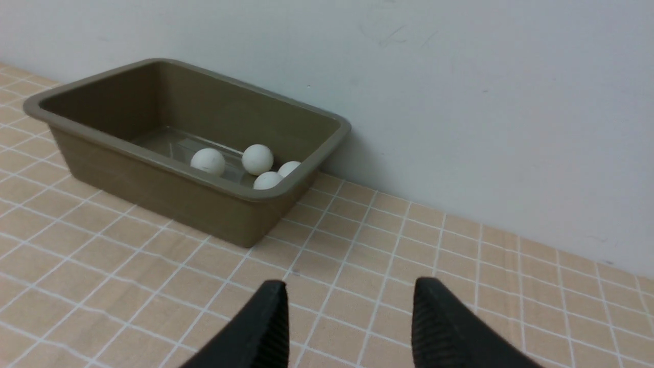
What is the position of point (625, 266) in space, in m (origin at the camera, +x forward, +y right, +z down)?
(0.576, 0.357, 0.091)

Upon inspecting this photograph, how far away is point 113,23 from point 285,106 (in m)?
0.285

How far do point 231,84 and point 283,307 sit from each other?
55.0 cm

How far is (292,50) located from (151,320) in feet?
1.177

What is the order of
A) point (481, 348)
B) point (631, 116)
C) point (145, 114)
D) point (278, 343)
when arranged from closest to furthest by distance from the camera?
point (481, 348) → point (278, 343) → point (631, 116) → point (145, 114)

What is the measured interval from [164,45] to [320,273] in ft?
1.309

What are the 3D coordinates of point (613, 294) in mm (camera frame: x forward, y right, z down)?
(533, 317, 117)

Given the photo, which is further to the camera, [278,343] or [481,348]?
[278,343]

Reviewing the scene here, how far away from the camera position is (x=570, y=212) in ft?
1.854

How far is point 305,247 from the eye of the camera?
19.90 inches

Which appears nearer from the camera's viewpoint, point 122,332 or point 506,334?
point 122,332

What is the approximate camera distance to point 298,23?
0.565m

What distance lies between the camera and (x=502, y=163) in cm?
56.3

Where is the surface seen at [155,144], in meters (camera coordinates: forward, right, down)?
(0.624, -0.243, -0.064)

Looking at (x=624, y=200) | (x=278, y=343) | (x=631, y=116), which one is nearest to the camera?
(x=278, y=343)

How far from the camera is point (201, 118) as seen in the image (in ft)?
2.118

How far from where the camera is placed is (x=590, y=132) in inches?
20.15

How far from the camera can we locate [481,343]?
8.2 cm

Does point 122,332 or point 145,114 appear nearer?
point 122,332

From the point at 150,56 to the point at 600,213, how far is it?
0.626 metres

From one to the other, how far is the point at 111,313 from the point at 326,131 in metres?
0.320

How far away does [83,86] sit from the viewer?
53.6 cm

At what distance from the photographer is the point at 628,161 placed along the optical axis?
1.687 ft
